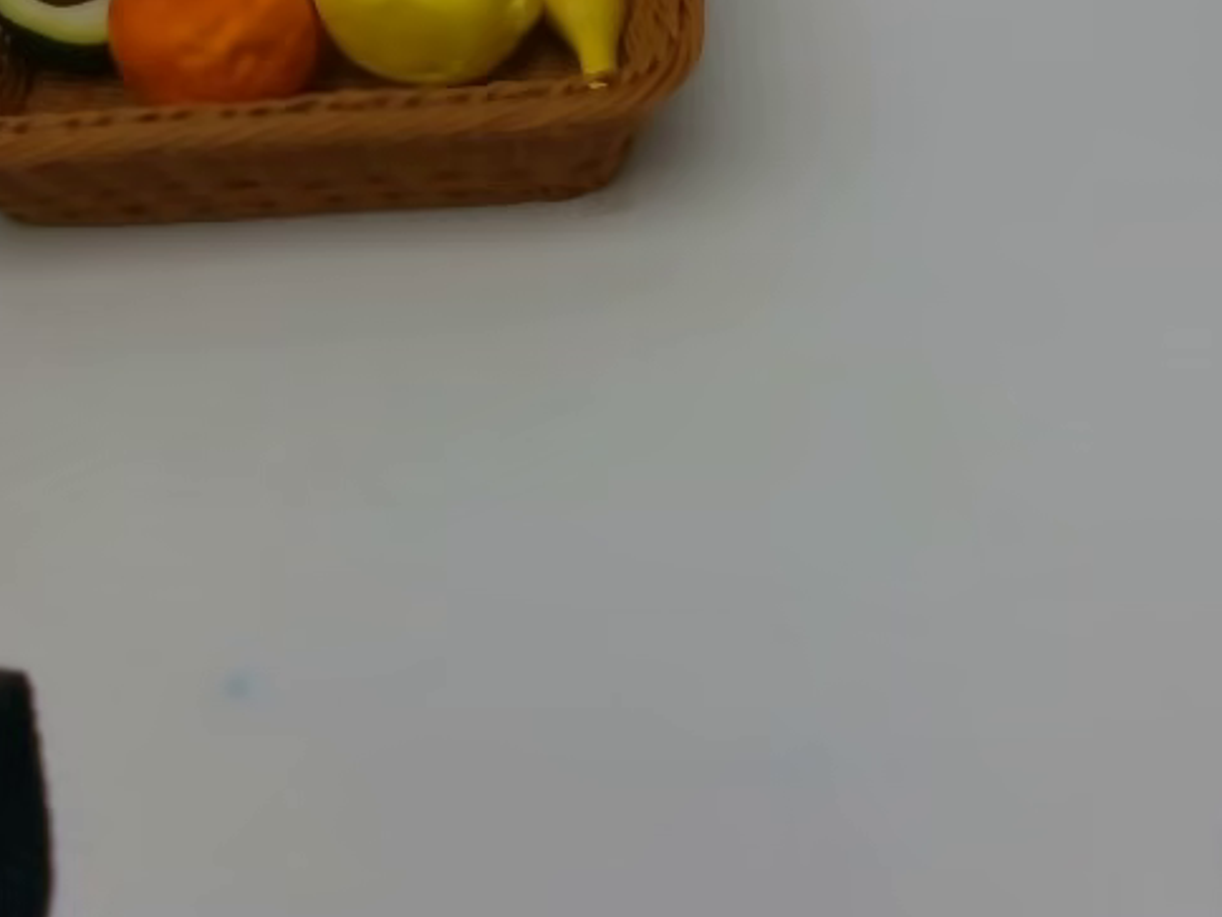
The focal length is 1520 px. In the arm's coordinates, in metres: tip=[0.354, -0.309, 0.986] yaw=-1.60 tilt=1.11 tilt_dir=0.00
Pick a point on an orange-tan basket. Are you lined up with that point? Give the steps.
Orange-tan basket: at (309, 155)
Going straight down, the gripper lands: below the image
Gap right in the image: about -0.116 m
Gap up in the image: about 0.334 m
Image right, in the arm's axes = (cos(yaw), sin(yaw)) = (cos(-1.60), sin(-1.60)) = (-0.029, -1.000)
Image up, in the arm's axes = (-sin(yaw), cos(yaw)) = (1.000, -0.029)
Move = gap right * image right + gap up * image up = -0.116 * (-0.029, -1.000) + 0.334 * (1.000, -0.029) = (0.337, 0.106) m
New position = tip + move = (0.354, -0.309) + (0.337, 0.106) = (0.691, -0.203) m
Length of the move = sqrt(0.337^2 + 0.106^2) = 0.353 m
Lined up (within 0.02 m)? 0.353 >= 0.02, so no
